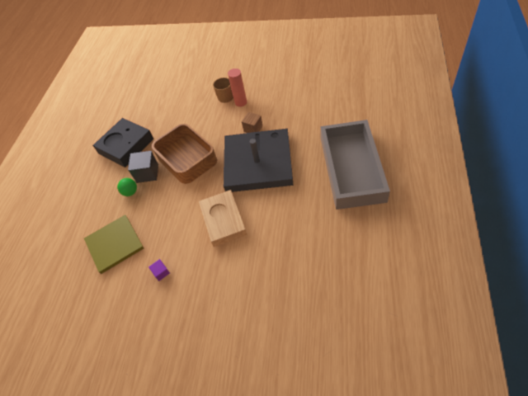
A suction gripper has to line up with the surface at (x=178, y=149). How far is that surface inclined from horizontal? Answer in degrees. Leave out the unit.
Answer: 0
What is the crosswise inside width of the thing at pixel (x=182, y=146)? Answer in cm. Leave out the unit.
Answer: 7.8
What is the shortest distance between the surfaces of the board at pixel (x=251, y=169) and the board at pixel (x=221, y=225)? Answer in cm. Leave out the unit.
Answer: 0.8
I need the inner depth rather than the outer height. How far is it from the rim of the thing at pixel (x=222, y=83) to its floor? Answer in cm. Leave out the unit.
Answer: 3.4
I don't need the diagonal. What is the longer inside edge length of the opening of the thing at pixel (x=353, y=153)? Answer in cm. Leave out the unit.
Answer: 15.2
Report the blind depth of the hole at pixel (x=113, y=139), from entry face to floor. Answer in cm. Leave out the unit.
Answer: 0.6
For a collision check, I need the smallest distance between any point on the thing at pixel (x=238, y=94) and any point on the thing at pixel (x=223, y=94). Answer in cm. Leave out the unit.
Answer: 0.8
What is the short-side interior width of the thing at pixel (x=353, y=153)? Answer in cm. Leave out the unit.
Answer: 7.3
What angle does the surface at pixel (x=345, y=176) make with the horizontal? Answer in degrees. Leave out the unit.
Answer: 0
